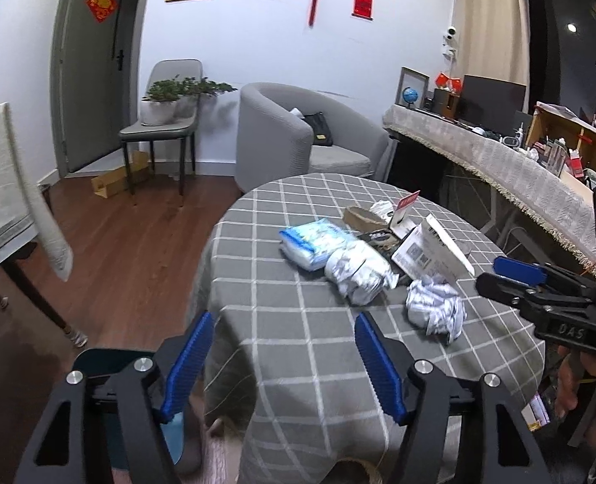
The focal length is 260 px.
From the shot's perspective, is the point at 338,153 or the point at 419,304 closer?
the point at 419,304

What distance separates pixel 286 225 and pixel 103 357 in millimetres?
420

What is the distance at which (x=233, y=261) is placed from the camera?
9.66 inches

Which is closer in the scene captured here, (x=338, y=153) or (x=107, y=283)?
(x=107, y=283)

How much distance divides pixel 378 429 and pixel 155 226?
1261 mm

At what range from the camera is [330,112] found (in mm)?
1396

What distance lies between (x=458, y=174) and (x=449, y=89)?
63.6cm

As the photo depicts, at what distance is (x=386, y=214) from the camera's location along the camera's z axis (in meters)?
0.384

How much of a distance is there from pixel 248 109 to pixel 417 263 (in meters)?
1.087

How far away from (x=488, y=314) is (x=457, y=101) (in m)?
1.816

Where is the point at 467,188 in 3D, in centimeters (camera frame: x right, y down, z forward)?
(111.6, -35.2, 140.6)

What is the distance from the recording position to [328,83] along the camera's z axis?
1449 mm

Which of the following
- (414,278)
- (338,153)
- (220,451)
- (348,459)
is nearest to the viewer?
(348,459)

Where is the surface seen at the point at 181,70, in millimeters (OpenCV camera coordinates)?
(-690, -1054, 1199)

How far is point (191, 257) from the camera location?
0.992 metres

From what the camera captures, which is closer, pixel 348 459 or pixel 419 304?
pixel 348 459

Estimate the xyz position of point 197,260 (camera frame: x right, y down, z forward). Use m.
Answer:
(-0.407, 0.075, 0.988)

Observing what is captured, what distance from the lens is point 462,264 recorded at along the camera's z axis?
8.11 inches

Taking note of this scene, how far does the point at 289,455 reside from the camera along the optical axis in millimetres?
155

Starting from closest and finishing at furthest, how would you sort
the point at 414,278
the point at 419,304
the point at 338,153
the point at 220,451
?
1. the point at 419,304
2. the point at 414,278
3. the point at 220,451
4. the point at 338,153

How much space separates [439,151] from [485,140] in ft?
1.050

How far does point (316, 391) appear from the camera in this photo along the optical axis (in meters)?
0.151

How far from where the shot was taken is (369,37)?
4.142ft
